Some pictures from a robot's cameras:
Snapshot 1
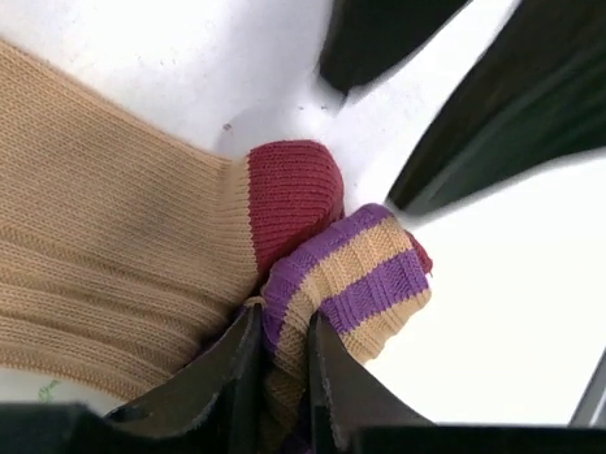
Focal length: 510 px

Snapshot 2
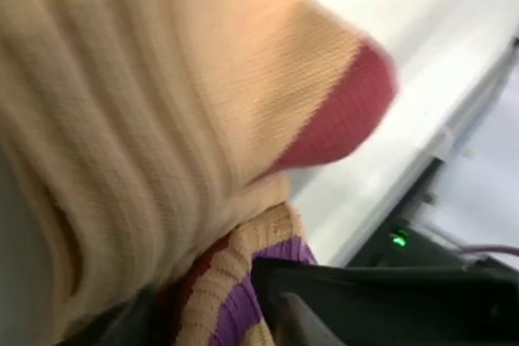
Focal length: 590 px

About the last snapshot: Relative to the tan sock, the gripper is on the right.
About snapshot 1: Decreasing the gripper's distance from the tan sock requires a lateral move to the left.
